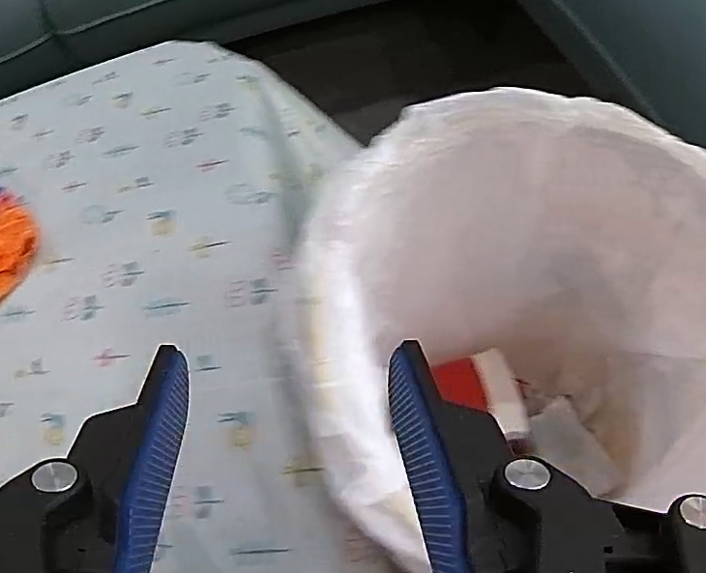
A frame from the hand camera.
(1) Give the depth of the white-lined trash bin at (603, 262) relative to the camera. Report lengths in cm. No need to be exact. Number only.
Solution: 38
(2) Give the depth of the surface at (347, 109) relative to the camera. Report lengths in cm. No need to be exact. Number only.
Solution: 101
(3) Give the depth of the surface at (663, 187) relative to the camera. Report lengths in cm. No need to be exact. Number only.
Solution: 31
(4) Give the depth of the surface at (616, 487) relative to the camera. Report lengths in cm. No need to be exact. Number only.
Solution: 38
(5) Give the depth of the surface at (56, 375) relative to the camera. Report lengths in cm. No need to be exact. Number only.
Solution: 29
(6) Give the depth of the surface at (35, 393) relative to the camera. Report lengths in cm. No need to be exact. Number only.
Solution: 28
